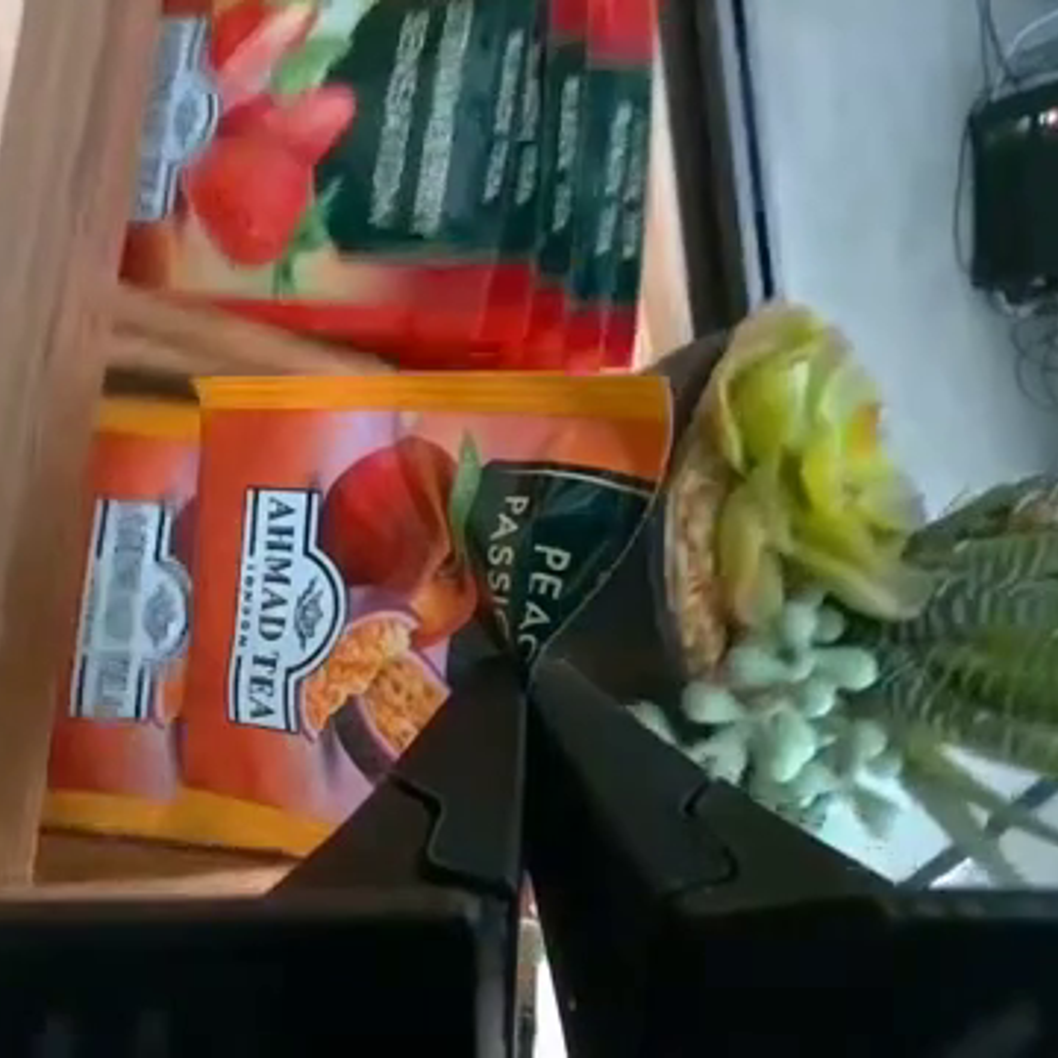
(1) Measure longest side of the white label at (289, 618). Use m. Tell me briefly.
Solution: The estimate for the length of the white label at (289, 618) is 0.033 m.
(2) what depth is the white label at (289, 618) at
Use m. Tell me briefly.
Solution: In camera coordinates, the white label at (289, 618) has a depth of 0.131 m.
